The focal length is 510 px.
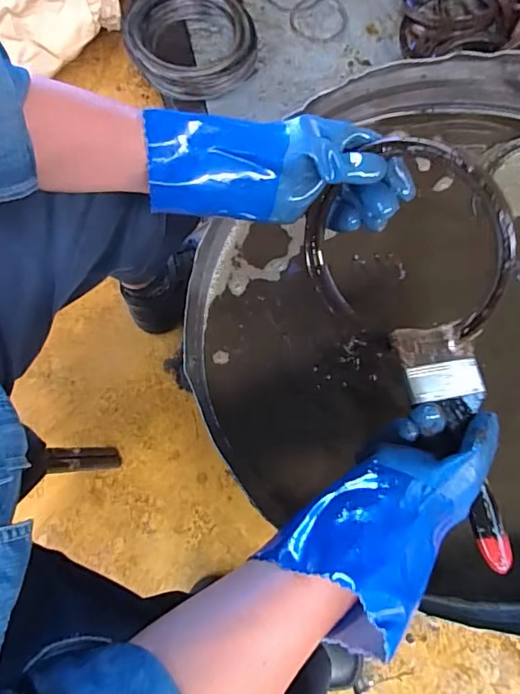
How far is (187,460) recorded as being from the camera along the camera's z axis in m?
0.807

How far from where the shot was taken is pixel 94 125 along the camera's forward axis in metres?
0.374

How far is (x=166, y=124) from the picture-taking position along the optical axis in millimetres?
385

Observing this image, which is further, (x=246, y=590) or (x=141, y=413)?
(x=141, y=413)

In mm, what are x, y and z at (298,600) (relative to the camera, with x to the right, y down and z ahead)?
(24, 160, 325)

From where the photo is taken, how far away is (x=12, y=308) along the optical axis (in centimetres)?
47.0

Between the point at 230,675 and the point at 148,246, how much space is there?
388mm

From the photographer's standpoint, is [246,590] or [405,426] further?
[405,426]

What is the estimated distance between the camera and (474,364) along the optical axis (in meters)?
0.427

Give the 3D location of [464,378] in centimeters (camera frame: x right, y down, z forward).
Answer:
(17.0, 2.6, 42.1)

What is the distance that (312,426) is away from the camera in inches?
20.72

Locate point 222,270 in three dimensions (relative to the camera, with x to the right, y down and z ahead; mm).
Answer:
(-41, -85, 558)

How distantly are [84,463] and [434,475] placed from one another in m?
0.513

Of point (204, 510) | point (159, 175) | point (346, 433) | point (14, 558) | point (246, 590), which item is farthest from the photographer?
point (204, 510)

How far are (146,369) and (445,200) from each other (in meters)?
0.529

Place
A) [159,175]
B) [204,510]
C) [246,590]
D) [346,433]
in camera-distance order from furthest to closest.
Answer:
[204,510] → [346,433] → [159,175] → [246,590]

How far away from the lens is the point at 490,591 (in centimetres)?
47.3

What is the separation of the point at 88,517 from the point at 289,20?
0.956m

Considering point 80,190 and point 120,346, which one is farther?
point 120,346

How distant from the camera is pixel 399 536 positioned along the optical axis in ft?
1.084

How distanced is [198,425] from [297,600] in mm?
505

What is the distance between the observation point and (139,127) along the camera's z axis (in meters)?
0.382

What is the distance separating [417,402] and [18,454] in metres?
0.323
